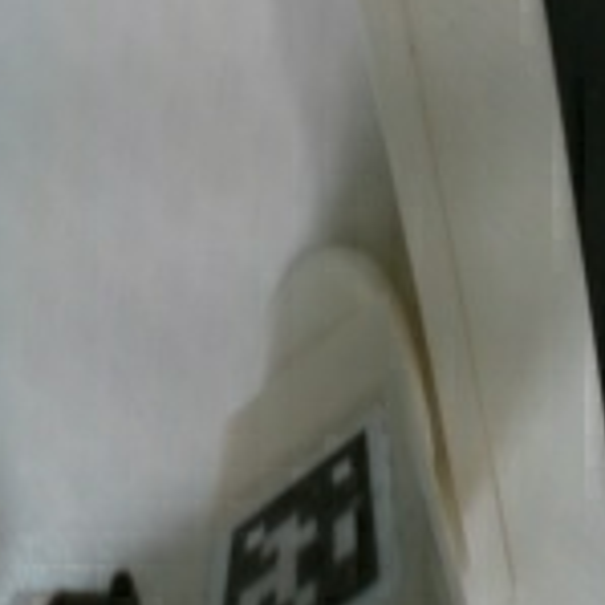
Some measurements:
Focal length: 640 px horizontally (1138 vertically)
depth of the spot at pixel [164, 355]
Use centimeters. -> 13.8 cm
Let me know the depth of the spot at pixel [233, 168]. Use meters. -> 0.130 m
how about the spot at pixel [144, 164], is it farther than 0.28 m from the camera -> no
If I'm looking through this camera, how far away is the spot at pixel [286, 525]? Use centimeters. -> 7.3 cm
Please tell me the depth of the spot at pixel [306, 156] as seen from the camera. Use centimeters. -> 12.9 cm
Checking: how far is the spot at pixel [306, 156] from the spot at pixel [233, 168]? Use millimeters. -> 15 mm
